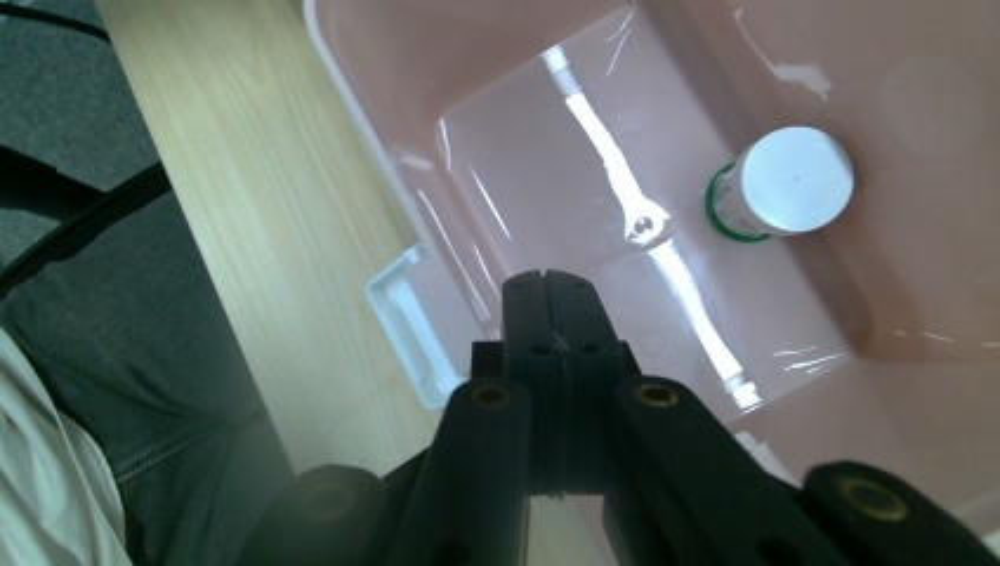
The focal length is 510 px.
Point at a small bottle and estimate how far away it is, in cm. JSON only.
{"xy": [779, 194], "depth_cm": 19.1}
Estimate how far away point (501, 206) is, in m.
0.261
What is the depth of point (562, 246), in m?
0.258
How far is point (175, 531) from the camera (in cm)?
35.0
